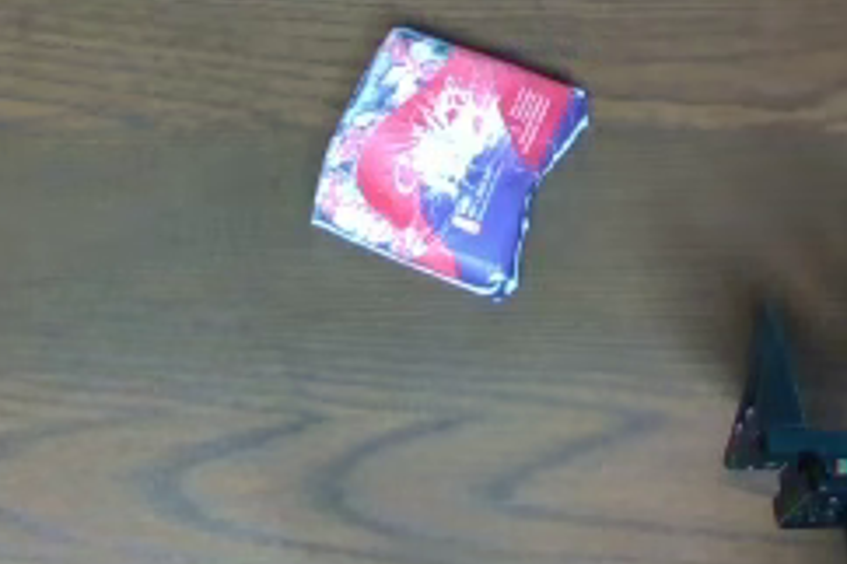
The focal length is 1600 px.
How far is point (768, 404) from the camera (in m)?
0.711
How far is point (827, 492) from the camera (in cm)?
69.8
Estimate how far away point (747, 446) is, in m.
0.722
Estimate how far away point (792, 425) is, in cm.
70.3
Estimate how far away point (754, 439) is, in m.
0.711
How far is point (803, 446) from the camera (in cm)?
70.5
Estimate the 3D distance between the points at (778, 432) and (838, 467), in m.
0.028
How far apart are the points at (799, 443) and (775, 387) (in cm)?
2.9
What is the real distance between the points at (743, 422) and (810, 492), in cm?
6.4
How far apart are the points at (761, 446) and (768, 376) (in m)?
0.036
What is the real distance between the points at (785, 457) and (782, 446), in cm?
1.7
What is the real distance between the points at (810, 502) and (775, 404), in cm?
4.7
